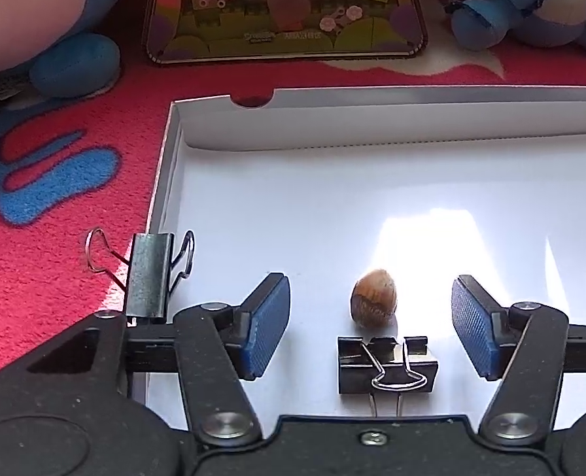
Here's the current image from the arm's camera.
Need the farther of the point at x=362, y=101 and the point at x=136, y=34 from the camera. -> the point at x=136, y=34
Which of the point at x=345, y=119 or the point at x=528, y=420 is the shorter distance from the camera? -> the point at x=528, y=420
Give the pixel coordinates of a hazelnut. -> x=375, y=306
